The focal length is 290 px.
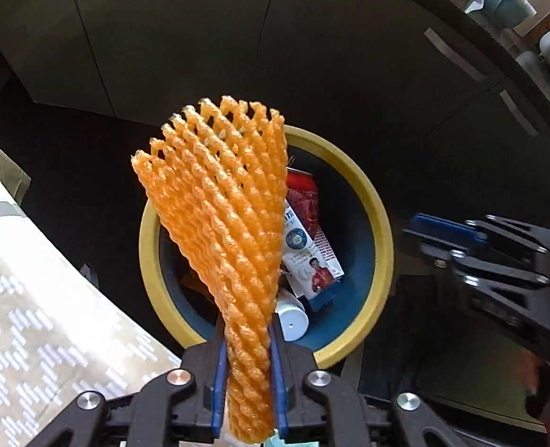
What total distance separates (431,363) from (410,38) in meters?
1.046

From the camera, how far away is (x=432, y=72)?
403 millimetres

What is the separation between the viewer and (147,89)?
66.3 centimetres

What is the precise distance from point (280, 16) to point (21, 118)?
104.3 centimetres

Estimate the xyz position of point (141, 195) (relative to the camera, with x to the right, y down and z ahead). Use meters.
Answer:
(-0.405, -0.094, 0.824)

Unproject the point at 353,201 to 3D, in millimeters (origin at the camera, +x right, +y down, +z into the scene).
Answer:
(81, -24, 295)

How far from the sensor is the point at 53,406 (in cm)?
12.5

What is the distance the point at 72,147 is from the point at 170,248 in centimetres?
86.3

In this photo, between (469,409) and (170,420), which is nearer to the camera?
(170,420)

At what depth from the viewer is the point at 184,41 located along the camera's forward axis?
486 mm

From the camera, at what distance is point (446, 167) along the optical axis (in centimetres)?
63.4

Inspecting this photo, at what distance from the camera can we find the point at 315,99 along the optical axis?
0.579m

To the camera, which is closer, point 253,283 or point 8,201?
point 253,283

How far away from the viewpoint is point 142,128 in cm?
86.2

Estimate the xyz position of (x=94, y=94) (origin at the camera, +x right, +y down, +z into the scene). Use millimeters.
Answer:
(-538, -417, 709)

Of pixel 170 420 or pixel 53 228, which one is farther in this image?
pixel 53 228

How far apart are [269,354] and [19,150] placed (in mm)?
1167

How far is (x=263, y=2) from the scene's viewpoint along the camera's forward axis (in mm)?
372

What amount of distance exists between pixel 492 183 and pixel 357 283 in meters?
0.598

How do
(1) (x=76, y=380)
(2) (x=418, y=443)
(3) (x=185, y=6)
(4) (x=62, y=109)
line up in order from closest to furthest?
(2) (x=418, y=443)
(1) (x=76, y=380)
(3) (x=185, y=6)
(4) (x=62, y=109)

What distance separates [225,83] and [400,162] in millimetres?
468

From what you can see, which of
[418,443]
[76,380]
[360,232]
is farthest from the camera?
[360,232]

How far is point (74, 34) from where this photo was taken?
0.456 meters
